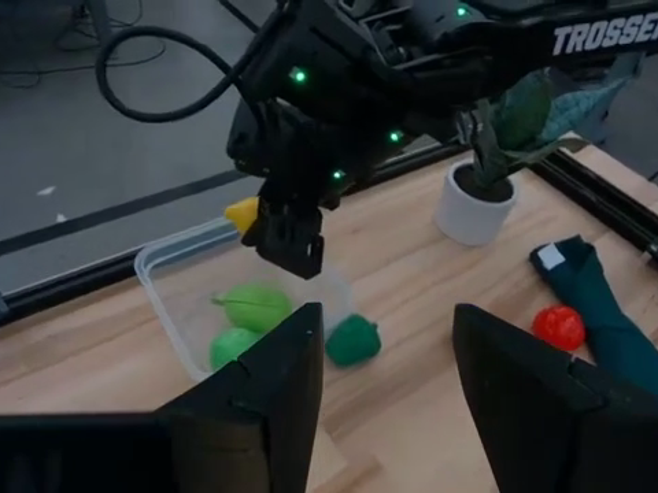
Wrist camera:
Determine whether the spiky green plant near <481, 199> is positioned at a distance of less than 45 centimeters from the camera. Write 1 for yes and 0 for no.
0
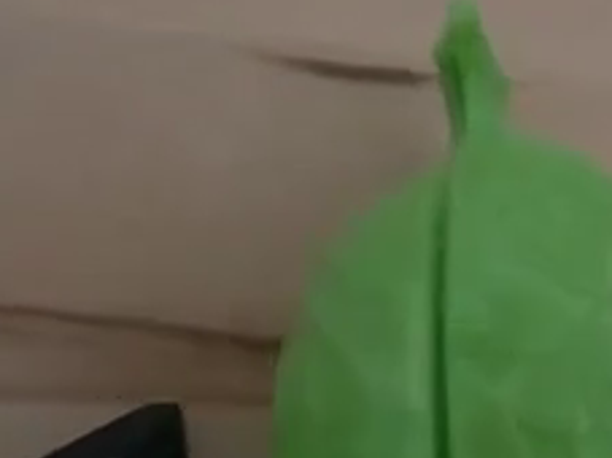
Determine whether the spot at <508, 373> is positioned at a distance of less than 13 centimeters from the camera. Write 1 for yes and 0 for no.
1
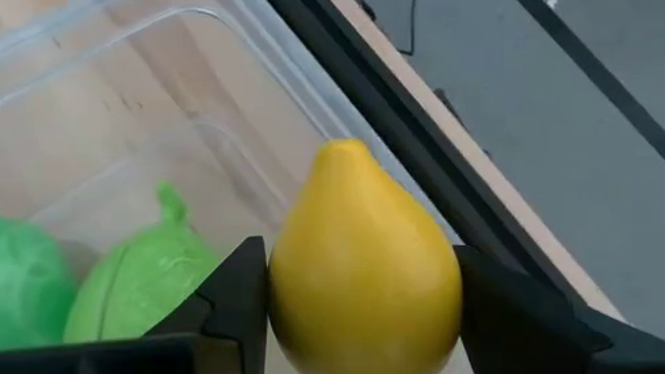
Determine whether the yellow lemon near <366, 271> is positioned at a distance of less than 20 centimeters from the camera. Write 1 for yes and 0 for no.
1
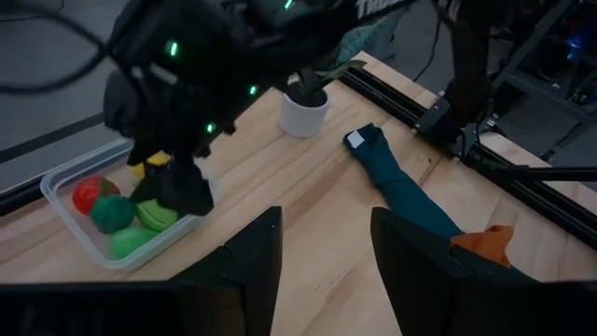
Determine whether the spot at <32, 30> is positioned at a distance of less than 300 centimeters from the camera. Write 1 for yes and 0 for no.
1
